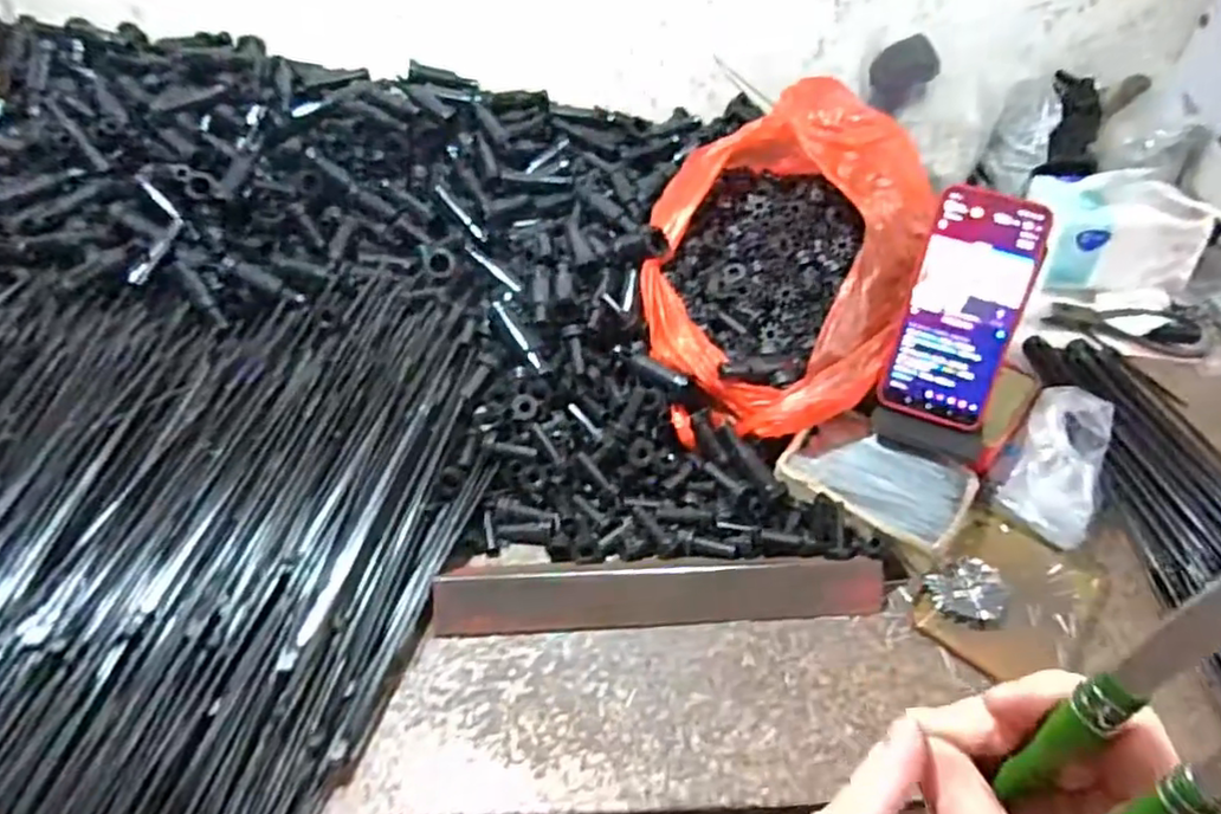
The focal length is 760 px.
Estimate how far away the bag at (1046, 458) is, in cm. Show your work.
Opposite edges: (1090, 393), (1032, 532)
Real size across the view ≈ 11.4 cm
Size in the image = √((1090 - 1032)² + (532 - 393)²) = 151 px
Depth = focal length · real size / size in the image = 760 · 11.4 / 151 = 57.4 cm
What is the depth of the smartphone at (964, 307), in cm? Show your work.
Opposite edges: (1003, 194), (926, 422)
Real size across the view ≈ 17.1 cm
Size in the image = √((1003 - 926)² + (422 - 194)²) = 241 px
Depth = focal length · real size / size in the image = 760 · 17.1 / 241 = 53.9 cm
